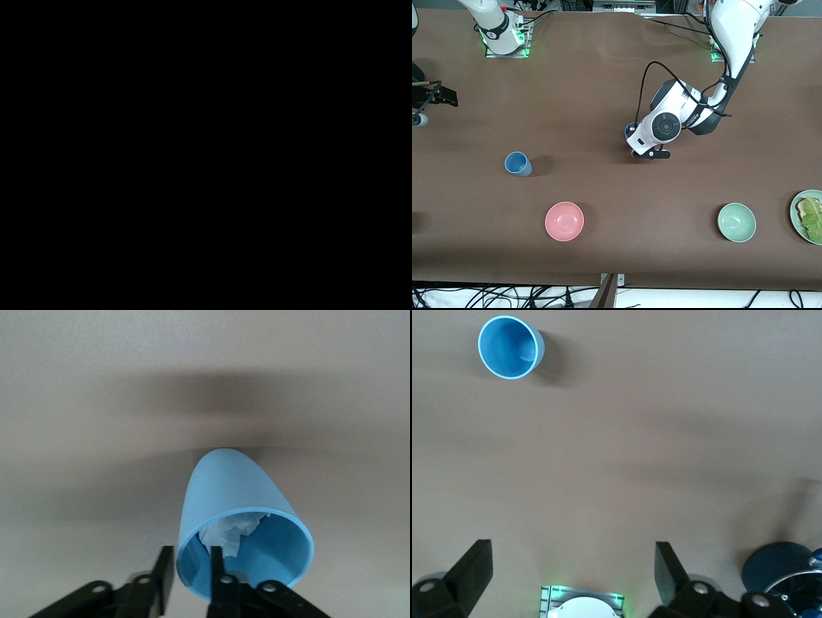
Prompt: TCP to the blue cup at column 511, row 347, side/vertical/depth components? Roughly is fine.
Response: 12 cm to the left, 19 cm up and 30 cm forward to get there.

